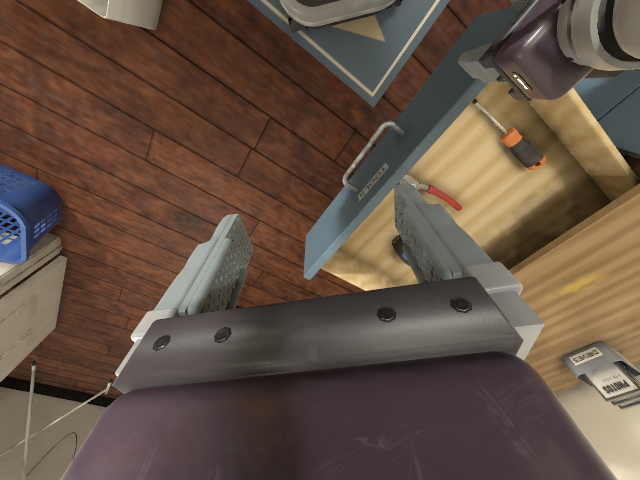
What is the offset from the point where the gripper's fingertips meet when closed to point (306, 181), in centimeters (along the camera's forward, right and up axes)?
(107.7, -6.8, 28.6)

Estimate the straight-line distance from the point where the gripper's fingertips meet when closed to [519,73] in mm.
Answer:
170

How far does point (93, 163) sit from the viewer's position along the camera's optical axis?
3.818 feet

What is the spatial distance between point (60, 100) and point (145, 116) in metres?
0.34

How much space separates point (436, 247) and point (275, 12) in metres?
1.14

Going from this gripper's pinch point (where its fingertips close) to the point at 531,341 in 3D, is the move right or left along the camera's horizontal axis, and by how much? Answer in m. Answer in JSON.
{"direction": "right", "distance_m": 0.058}

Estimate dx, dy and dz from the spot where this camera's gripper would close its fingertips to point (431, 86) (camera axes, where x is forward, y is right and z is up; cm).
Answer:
(23.3, 18.0, 23.3)

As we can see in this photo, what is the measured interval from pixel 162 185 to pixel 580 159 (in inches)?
60.09

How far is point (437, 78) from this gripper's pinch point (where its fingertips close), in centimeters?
38.1

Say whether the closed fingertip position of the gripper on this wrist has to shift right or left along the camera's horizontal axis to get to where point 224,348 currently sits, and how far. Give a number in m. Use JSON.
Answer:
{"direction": "left", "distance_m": 0.023}

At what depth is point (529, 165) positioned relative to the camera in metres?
0.46

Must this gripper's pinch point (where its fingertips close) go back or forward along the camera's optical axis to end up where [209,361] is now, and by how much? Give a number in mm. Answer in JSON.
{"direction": "back", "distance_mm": 94}

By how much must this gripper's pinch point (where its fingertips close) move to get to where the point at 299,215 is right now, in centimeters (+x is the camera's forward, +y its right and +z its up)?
(119.1, -11.3, 12.4)

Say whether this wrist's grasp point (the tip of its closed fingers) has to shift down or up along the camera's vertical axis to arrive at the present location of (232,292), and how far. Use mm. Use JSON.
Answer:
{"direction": "down", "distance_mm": 41}

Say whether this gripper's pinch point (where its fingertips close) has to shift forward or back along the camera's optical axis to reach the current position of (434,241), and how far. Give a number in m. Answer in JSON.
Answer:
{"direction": "back", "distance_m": 0.059}

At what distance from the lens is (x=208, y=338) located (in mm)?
64

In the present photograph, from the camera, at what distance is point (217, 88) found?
993 millimetres

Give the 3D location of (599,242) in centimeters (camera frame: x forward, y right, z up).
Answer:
(41.1, 47.8, -0.4)

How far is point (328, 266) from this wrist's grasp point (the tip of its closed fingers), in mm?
375

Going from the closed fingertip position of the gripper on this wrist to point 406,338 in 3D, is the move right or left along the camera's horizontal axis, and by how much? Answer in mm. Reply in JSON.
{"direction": "right", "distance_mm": 21}
